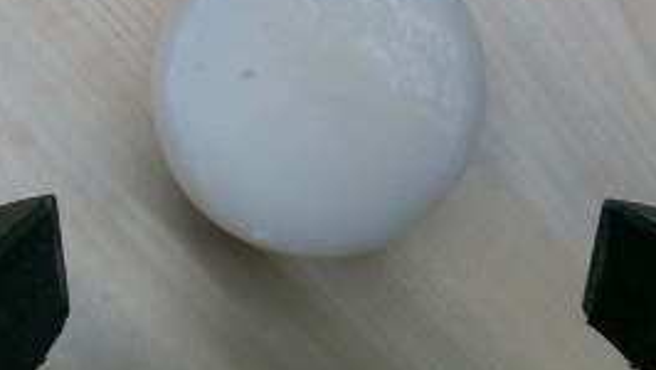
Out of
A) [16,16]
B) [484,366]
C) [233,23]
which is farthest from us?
[484,366]

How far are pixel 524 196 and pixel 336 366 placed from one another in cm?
6.6

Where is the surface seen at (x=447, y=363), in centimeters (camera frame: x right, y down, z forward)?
(3.1, 4.7, 14.6)

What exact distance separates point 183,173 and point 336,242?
0.03 m

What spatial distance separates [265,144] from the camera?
9.7 centimetres

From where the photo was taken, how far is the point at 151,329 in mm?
131

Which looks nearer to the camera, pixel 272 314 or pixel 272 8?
pixel 272 8

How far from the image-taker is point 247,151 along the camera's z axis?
9.7 centimetres

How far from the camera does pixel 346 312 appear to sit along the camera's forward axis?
5.50 inches

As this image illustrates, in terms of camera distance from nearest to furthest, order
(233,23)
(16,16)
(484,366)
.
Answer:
(233,23) → (16,16) → (484,366)

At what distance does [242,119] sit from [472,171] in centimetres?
7.1

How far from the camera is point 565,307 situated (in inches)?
5.92

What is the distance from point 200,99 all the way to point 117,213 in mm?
49

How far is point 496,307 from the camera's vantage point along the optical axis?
0.482ft

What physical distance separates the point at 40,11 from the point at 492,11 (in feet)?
0.37

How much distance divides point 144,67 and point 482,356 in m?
0.12

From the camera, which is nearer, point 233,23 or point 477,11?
point 233,23

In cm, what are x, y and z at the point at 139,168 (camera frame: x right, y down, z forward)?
(-4.6, -0.4, 12.8)

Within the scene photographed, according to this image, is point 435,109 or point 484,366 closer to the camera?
point 435,109

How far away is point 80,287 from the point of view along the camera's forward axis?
0.419 feet

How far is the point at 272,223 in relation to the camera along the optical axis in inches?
3.88

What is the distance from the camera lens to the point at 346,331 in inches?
5.52

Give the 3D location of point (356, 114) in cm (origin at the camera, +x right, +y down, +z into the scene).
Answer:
(0.5, -1.3, 9.9)
